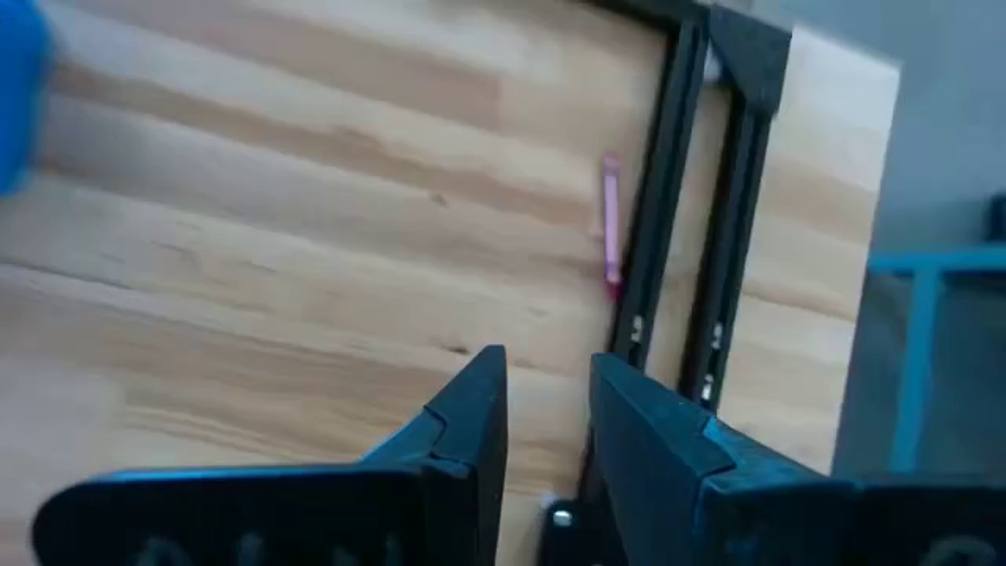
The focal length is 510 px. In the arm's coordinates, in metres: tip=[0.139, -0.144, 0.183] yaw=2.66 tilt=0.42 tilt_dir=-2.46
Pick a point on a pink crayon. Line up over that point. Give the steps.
Pink crayon: pixel (612, 242)
Going straight down, the gripper lands at: (472, 323)
Offset right in the picture ≈ 0.087 m
Offset up in the picture ≈ 0.050 m
Picture right, in the arm's axes = (cos(yaw), sin(yaw)) = (cos(2.66), sin(2.66)) = (-0.886, 0.463)
Picture up, in the arm's axes = (-sin(yaw), cos(yaw)) = (-0.463, -0.886)
Move = offset right × picture right + offset up × picture up = 0.087 × (-0.886, 0.463) + 0.050 × (-0.463, -0.886) = (-0.100, -0.004) m
Target = tip + move = (0.139, -0.144) + (-0.100, -0.004) = (0.039, -0.148) m
Distance to move = √((-0.100)² + (-0.004)²) = 0.100 m
Lined up before moving (within 0.02 m)? 0.100 ≥ 0.02, so no
